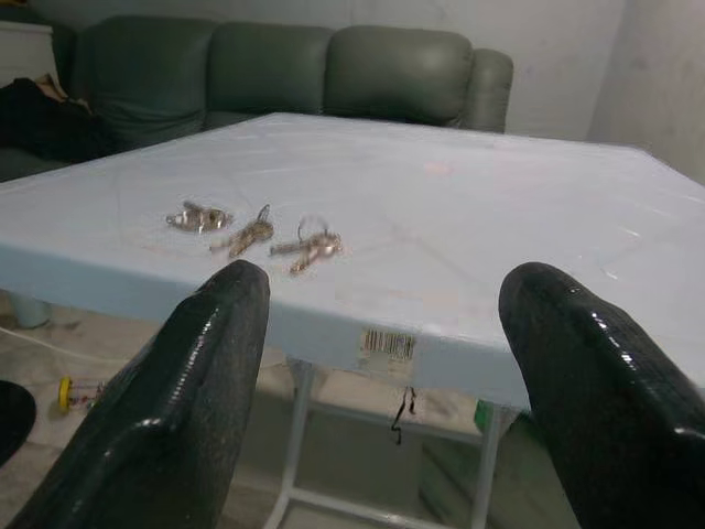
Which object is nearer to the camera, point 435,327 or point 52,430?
point 435,327

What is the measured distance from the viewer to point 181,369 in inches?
2.41

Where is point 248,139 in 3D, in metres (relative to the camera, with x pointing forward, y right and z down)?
(0.695, -0.162, -0.187)

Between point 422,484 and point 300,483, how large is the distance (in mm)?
254

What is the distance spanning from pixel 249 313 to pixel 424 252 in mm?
257

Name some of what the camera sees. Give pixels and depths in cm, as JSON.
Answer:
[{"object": "barcode label", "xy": [387, 347], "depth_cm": 25.3}]

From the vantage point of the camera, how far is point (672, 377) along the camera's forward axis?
0.200ft

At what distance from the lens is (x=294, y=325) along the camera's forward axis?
263mm

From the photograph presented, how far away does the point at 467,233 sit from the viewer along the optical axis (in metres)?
0.375

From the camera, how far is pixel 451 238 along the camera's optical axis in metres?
0.359

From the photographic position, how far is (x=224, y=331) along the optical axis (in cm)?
7.1

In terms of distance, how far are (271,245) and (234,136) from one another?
0.454 m

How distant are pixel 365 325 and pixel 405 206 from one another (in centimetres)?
19.9

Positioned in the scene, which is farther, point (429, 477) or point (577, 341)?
point (429, 477)

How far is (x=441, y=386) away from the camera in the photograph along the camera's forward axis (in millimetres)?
251

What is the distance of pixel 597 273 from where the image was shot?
0.315 meters

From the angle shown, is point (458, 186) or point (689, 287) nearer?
point (689, 287)

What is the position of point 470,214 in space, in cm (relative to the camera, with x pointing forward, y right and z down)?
(41.9, 11.2, -4.3)
